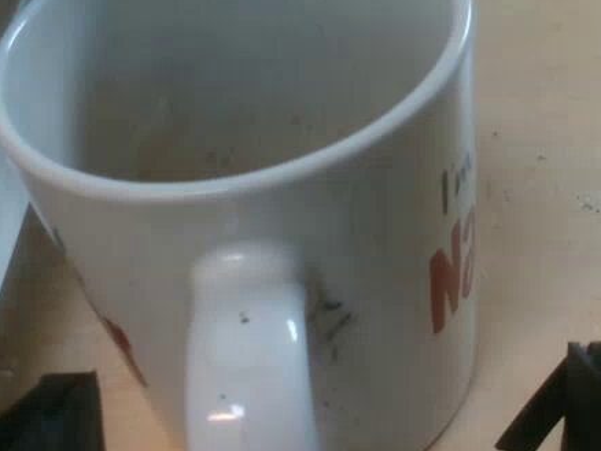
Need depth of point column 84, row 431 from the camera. ~0.108 m
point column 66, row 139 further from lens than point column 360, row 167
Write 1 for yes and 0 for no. 1
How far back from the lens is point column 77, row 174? ~0.120 m
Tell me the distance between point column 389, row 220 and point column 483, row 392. ~0.080 m
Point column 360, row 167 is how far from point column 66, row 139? ~0.062 m
